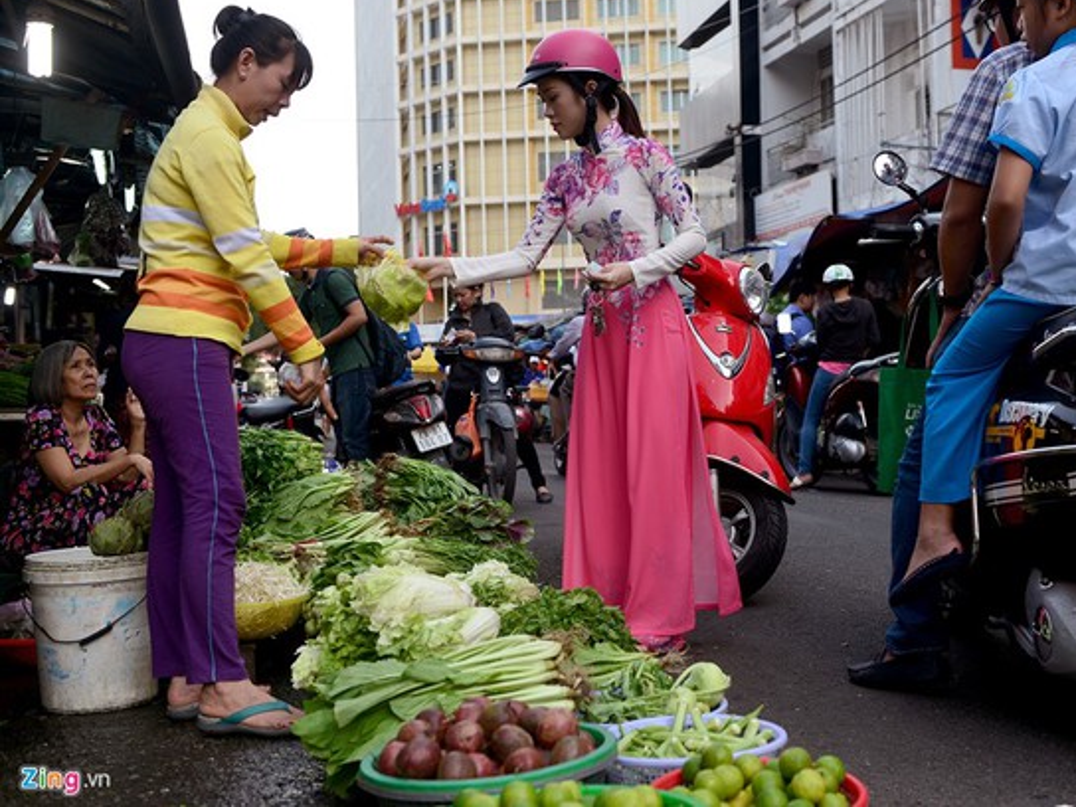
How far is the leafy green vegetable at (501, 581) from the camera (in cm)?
456.6
